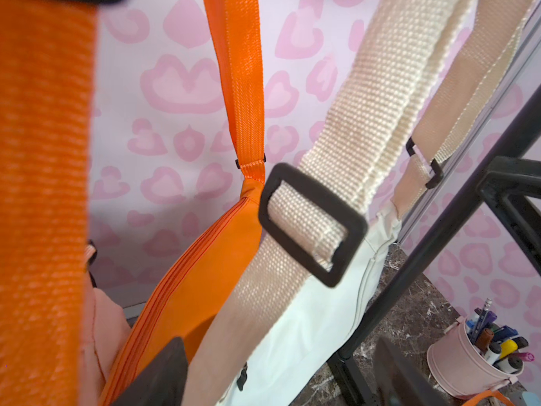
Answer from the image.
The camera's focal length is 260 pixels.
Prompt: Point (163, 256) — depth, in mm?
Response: The camera is 461 mm from point (163, 256).

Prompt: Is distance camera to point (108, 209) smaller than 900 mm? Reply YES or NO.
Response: YES

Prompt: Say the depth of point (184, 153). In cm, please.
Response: 36.3 cm, roughly.

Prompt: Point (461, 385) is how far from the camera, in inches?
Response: Point (461, 385) sits about 17.7 in away.

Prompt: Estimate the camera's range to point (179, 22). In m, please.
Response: 0.275 m from the camera.

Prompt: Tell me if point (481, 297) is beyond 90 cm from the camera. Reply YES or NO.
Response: NO

